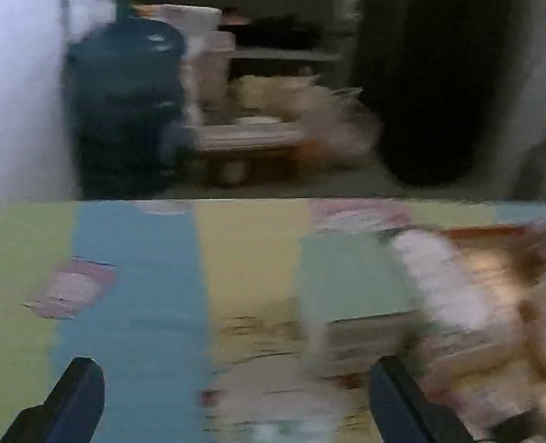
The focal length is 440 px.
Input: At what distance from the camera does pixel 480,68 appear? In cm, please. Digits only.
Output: 185.7
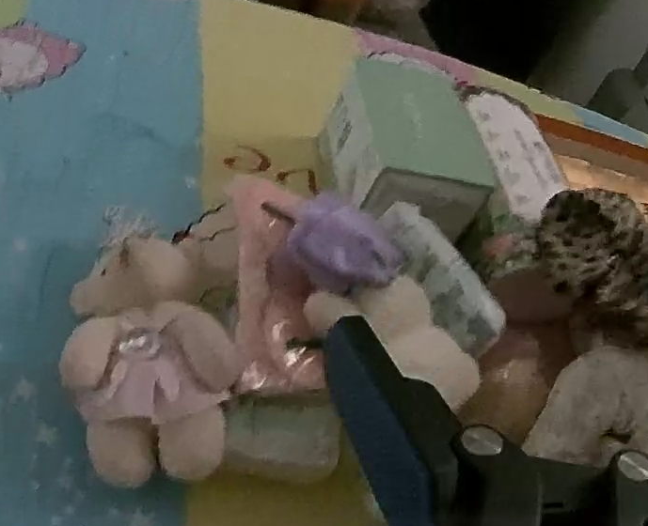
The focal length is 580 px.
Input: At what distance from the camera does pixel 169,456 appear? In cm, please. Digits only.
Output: 18.7
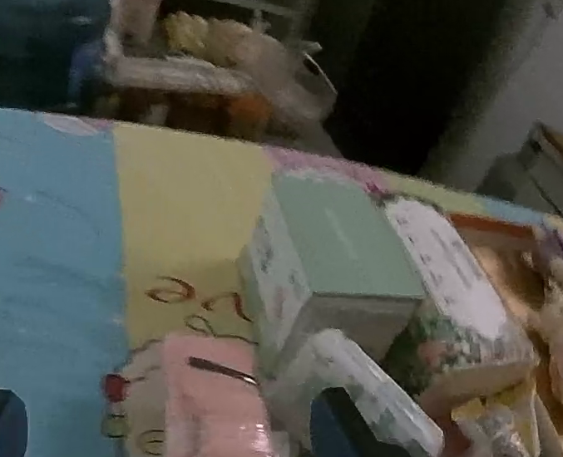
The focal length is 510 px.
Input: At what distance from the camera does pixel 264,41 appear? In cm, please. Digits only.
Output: 114.5
